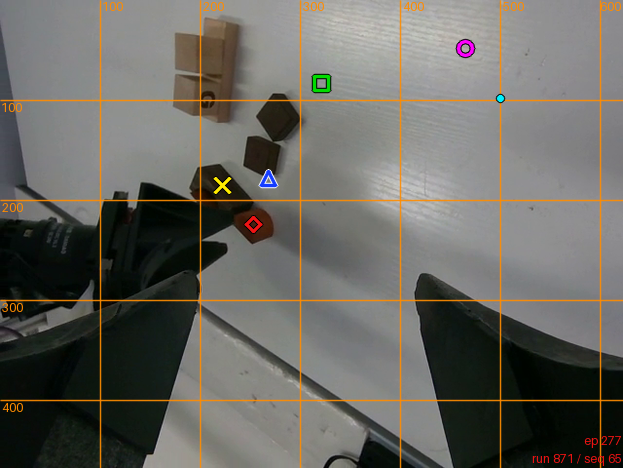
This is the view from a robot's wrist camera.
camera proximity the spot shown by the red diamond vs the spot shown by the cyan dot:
spot shown by the cyan dot
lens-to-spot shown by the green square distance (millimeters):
312
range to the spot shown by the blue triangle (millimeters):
373
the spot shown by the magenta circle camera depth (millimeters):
247
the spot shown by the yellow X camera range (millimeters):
381
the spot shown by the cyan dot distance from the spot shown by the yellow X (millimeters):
257
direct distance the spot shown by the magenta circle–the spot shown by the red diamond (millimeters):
230
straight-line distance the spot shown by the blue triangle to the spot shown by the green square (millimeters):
106
